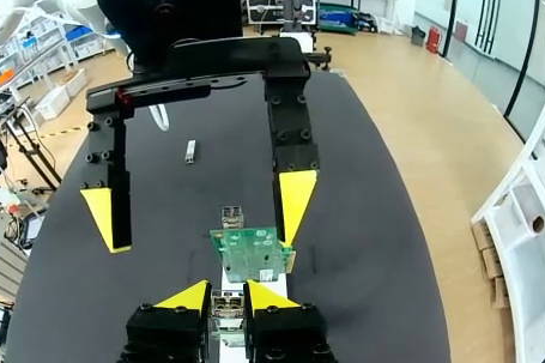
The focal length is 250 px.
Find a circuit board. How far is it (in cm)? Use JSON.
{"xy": [254, 254], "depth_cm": 21.5}
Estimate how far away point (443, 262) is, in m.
0.901
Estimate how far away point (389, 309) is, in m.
0.249
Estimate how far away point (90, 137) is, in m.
0.132
